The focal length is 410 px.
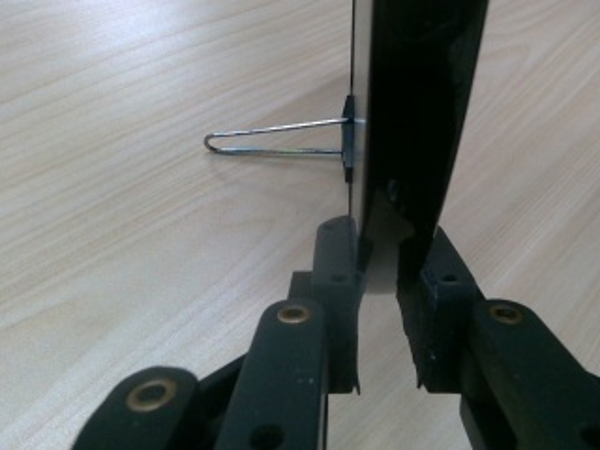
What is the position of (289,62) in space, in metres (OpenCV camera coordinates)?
(-0.006, -0.100, 0.251)

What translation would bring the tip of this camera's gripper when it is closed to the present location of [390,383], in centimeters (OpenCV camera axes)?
(1.9, 6.0, 5.8)

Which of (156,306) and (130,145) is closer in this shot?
(156,306)

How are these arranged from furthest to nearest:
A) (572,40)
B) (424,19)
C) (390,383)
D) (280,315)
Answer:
(572,40) > (390,383) > (280,315) > (424,19)

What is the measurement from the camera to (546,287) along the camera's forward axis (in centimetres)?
19.9

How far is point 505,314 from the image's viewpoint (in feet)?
0.223

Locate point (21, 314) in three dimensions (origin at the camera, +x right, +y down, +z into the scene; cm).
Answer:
(-10.9, 3.5, 17.1)

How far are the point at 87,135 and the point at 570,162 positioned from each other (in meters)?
0.277

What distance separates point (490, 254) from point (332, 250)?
0.484 ft

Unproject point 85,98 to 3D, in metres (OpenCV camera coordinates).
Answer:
(-0.111, -0.066, 0.222)

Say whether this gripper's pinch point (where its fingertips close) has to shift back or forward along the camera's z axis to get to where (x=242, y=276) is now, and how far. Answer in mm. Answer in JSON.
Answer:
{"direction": "forward", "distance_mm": 75}

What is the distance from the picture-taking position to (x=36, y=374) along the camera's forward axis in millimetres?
161

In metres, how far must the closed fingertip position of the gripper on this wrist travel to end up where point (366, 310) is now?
0.079

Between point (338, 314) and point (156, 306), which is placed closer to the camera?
point (338, 314)

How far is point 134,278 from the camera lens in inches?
7.14

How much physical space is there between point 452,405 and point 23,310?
0.180 m

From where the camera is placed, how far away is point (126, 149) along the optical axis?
0.211 meters

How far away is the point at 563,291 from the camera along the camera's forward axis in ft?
0.651

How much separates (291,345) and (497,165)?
21.3 centimetres

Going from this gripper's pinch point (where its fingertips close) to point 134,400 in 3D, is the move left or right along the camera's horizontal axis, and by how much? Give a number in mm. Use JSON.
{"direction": "left", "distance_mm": 43}

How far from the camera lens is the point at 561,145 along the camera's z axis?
9.70 inches

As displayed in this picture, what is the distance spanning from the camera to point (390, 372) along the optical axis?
0.566ft

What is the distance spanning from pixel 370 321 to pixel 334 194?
0.223ft

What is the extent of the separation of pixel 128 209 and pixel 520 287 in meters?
0.195

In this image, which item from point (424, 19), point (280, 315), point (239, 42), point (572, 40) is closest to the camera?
point (424, 19)

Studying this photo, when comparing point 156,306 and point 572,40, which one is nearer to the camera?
point 156,306

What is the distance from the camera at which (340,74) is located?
0.252 meters
